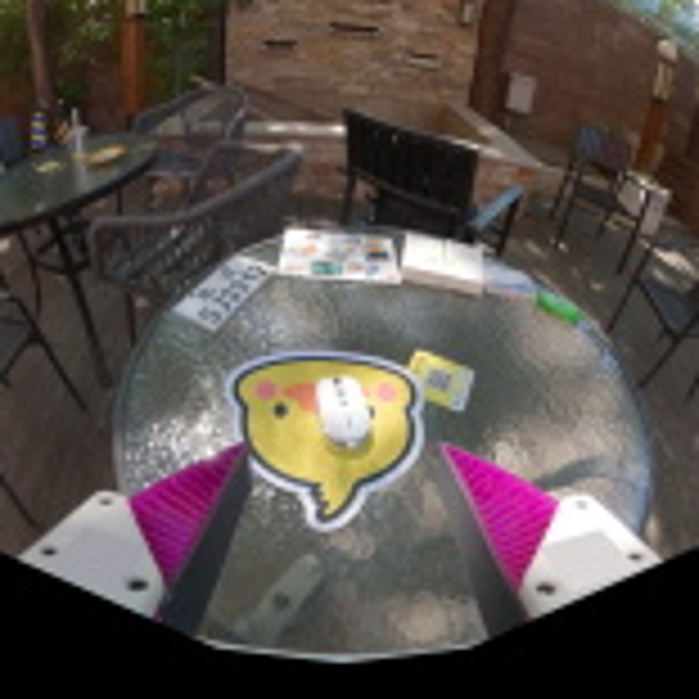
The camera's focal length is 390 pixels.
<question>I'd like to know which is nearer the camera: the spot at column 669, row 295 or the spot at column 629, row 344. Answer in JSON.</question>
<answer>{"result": "spot at column 669, row 295"}</answer>
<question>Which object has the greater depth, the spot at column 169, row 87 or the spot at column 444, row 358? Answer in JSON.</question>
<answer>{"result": "spot at column 169, row 87"}</answer>
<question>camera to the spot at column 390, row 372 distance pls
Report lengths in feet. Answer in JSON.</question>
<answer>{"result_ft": 1.7}</answer>
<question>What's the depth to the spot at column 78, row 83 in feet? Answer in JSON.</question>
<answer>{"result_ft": 8.2}</answer>
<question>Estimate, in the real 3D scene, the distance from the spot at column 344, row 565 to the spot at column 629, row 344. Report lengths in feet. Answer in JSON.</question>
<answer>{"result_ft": 6.8}</answer>
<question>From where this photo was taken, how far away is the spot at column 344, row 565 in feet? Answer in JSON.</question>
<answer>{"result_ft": 1.1}</answer>
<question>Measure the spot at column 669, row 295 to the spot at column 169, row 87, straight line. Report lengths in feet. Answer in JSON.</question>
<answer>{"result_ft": 13.3}</answer>
